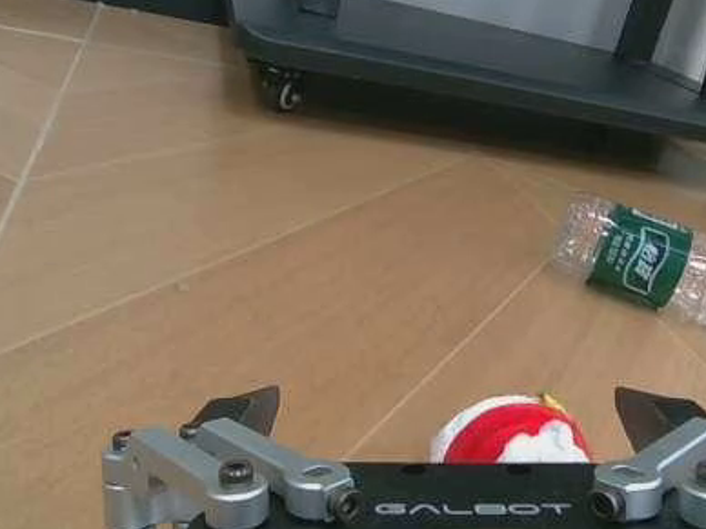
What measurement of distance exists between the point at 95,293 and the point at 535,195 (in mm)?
427

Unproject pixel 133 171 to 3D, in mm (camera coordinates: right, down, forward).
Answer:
(-151, -65, 504)

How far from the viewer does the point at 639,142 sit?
96.8 cm

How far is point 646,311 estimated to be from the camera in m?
0.481

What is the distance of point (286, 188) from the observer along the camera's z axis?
1.764 feet

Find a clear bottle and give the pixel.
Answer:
(677, 266)

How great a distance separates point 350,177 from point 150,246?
0.707ft

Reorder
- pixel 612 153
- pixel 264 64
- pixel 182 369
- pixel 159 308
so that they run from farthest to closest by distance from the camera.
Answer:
pixel 612 153 → pixel 264 64 → pixel 159 308 → pixel 182 369

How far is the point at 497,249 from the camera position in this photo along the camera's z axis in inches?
20.48

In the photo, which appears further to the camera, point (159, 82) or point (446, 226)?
point (159, 82)

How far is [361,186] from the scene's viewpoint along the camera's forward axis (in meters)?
0.576

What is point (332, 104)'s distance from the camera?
780 millimetres

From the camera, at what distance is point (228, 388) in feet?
1.039

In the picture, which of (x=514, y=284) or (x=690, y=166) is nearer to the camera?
(x=514, y=284)

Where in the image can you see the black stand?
(514,51)

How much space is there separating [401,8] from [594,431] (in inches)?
31.44

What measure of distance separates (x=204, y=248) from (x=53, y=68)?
36.2cm

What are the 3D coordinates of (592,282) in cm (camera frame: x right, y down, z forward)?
(17.3, 1.3, 50.4)

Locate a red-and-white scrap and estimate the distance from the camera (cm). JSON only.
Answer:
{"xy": [506, 433], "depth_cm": 23.2}

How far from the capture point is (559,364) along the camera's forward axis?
1.292ft
